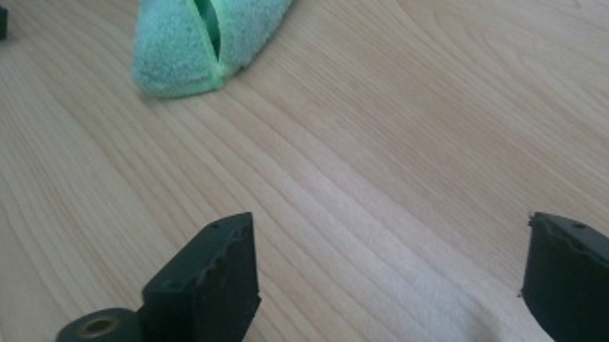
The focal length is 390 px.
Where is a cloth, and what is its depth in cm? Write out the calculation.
Location: (198, 41)
Edges: (134, 48), (262, 48)
Apparent size = 262 - 134 = 128 px
Real size ≈ 6.1 cm
Distance from the camera = focal length * real size / apparent size = 390 * 6.1 / 128 = 18.6 cm
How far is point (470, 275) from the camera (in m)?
0.139
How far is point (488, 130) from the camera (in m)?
0.169
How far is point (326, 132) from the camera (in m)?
0.178
